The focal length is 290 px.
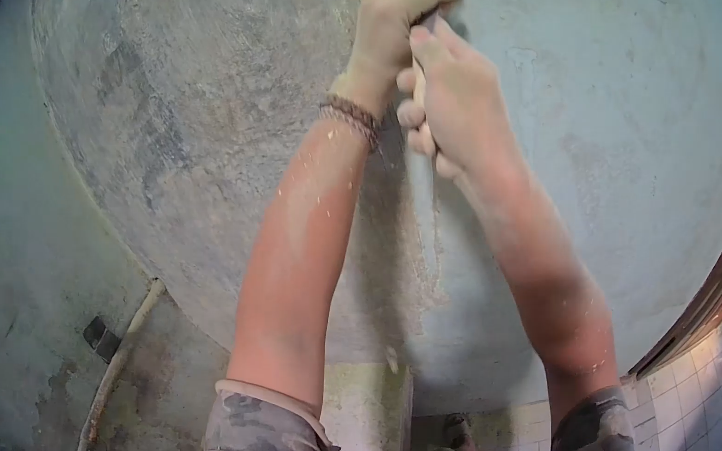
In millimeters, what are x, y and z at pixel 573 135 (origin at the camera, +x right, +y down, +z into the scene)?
(261, -114, 267)

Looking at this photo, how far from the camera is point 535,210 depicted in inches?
5.67

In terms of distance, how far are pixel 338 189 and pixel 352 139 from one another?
0.04m

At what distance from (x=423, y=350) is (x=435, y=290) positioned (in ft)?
0.81

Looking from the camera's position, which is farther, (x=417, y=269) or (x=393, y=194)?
(x=417, y=269)

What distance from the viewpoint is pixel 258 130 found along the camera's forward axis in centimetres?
32.6

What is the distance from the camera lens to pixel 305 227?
0.652 feet

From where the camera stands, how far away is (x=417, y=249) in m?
0.42

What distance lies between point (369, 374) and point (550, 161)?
67.2 centimetres

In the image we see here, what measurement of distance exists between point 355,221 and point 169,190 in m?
0.33

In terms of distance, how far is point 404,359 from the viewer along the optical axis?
0.68m

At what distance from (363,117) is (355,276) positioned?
31.6 cm

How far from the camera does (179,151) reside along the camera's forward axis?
35.6cm

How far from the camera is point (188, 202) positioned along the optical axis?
41.8 cm

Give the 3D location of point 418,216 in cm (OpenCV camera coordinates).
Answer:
(7.9, -1.2, 38.4)

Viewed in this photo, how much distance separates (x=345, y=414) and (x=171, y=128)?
74.2 centimetres

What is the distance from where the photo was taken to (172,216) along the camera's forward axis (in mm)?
447

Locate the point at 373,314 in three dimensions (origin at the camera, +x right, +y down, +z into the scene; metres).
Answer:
(0.024, 0.177, 0.549)

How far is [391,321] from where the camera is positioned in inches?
22.15
